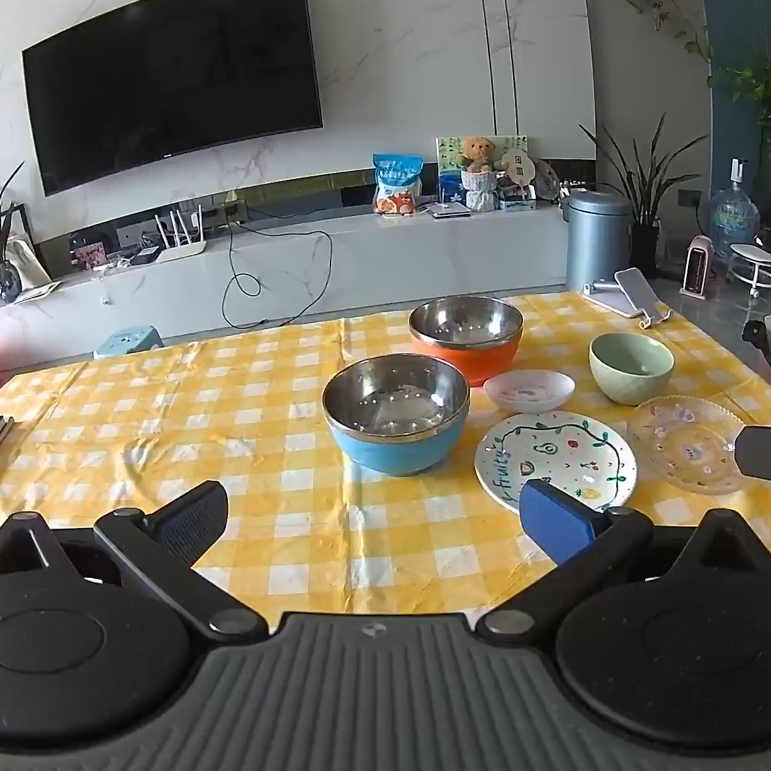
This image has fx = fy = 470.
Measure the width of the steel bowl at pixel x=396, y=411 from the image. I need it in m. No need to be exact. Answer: 0.12 meters
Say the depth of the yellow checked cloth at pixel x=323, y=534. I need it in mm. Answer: 358 millimeters
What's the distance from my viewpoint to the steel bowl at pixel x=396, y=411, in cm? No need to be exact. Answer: 42 centimeters
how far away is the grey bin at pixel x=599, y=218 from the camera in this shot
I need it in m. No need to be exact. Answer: 1.44 meters
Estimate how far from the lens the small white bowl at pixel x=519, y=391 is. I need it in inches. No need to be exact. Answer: 19 inches
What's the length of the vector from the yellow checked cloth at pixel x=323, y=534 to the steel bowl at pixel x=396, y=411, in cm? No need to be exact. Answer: 13 centimeters
